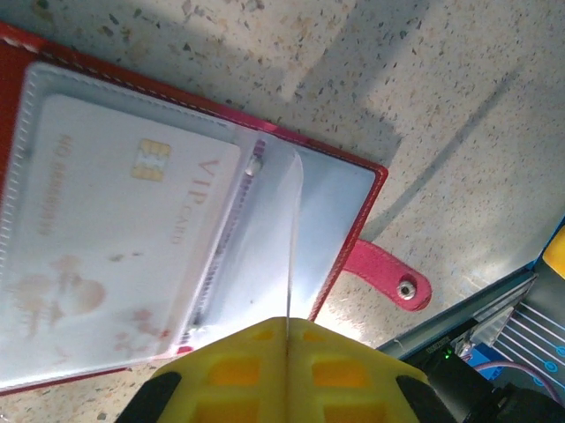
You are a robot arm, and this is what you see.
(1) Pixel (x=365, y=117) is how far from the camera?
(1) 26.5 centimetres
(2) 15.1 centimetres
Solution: 2
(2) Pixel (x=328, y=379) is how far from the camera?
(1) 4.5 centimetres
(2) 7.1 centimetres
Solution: 2
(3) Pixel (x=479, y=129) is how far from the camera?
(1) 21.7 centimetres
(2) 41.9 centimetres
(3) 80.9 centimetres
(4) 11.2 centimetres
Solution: 1
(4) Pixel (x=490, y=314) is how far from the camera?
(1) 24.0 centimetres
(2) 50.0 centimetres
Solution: 2
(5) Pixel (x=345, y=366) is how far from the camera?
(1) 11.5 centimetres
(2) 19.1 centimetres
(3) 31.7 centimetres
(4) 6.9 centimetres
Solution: 4
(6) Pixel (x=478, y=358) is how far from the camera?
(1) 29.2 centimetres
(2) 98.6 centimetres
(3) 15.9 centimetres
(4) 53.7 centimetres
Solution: 4
